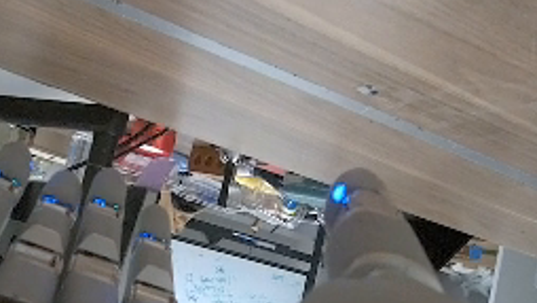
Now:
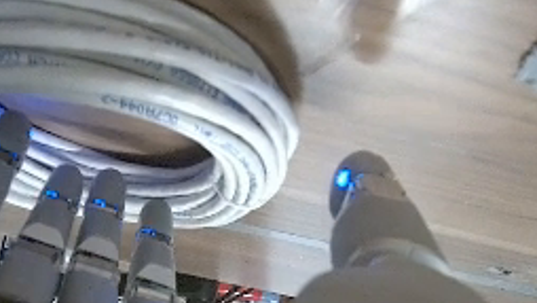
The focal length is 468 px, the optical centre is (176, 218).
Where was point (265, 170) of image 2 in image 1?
out of view
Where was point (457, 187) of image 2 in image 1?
out of view
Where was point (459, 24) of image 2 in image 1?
out of view
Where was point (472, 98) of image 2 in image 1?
out of view
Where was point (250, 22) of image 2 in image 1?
out of view
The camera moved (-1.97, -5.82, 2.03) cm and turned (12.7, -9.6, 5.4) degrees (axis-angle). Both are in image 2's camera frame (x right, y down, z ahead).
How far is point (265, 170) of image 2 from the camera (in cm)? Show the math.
In image 1: out of view, so can't triangulate
Estimated depth ~ 15.9 cm
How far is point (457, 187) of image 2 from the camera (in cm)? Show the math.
In image 1: out of view, so can't triangulate
Estimated depth ~ 20.1 cm
